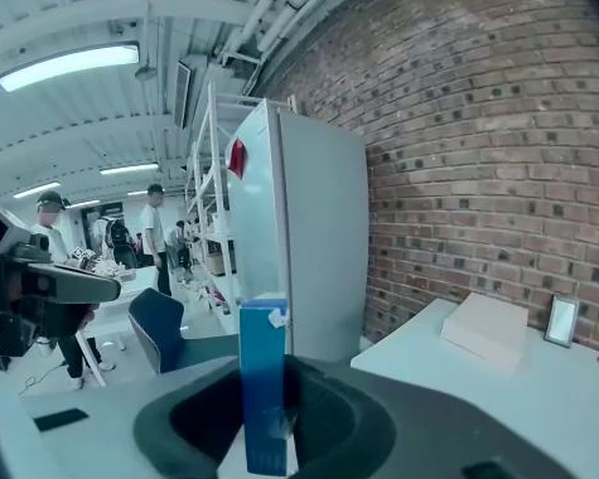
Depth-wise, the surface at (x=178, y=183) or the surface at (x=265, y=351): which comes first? the surface at (x=265, y=351)
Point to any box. (x=265, y=380)
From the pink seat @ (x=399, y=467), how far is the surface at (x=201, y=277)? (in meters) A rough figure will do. not found
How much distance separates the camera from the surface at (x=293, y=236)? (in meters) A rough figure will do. 0.7 m
